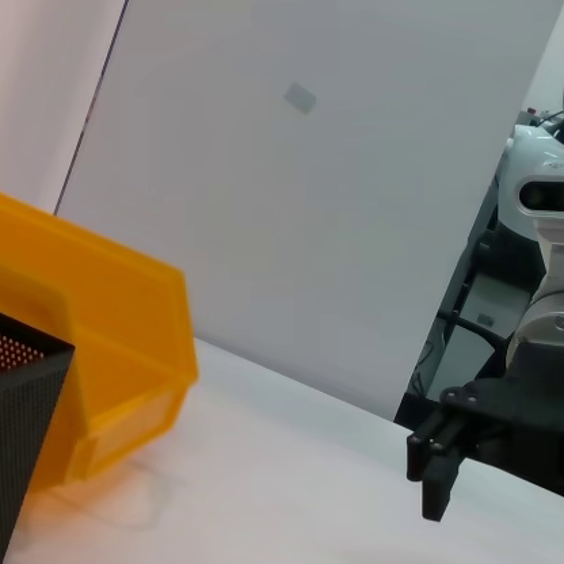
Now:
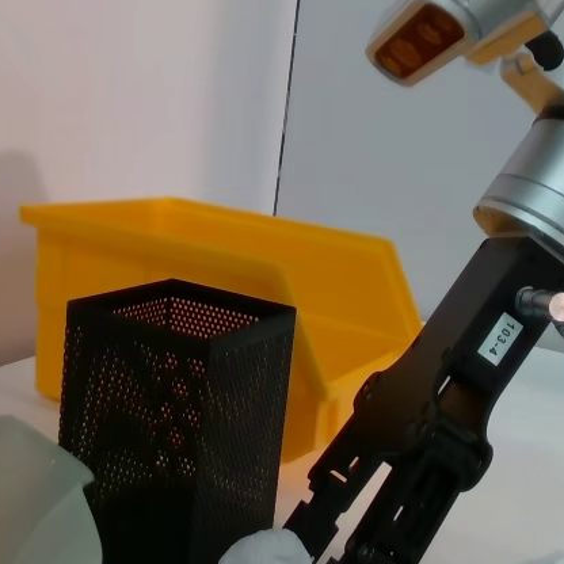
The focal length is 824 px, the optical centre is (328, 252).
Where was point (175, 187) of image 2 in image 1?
out of view
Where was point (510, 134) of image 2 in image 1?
[313, 176]
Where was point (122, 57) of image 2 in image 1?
out of view
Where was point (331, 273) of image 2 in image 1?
[114, 292]
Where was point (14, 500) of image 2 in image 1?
out of view
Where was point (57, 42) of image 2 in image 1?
out of view
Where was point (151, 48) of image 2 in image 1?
out of view
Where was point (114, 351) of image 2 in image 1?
out of view
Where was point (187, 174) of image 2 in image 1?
out of view
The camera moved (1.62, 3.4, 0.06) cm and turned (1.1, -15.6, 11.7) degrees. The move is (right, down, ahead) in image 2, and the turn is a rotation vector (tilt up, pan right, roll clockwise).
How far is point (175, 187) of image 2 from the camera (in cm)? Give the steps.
Same point in image 1: out of view, so can't triangulate
Estimated depth ≈ 72.3 cm
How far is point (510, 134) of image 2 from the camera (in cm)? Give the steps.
Same point in image 1: (313, 176)
Lens distortion: small
With the camera's turn undone = (313, 176) rotated by (-1.1, 15.6, -11.7) degrees = (526, 171)
Parallax in y = 171 - 134 = 37 px
Pixels from centre = 171 - 252 = -81 px
Depth = (focal length · move down - pixels from centre · move ahead) / parallax = (824 · 3.4 - (-81) · 0.06) / 37 = (2801.6 - (-4.86)) / 37 = 2806.46 / 37 = 75.9 cm
